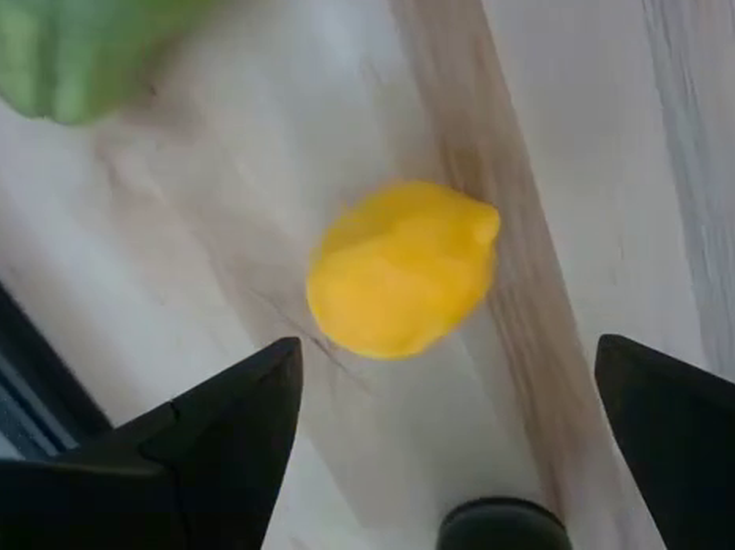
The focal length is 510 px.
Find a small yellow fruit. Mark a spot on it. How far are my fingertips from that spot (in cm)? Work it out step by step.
Where the fingertips would meet: at (449, 360), depth ≈ 11.0 cm
Small yellow fruit: at (401, 270), depth ≈ 14.9 cm
Ahead = object depth - fingertip depth = 14.9 - 11.0 = 3.9 cm
Right of the fingertips ≈ -1.0 cm
Down from the fingertips ≈ -1.9 cm
Total distance = √(ahead² + right² + down²) = √(3.9² + (-1.0)² + (-1.9)²) = 4.5 cm
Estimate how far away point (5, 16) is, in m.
0.127
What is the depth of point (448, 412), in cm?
22.6
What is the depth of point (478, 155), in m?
0.176
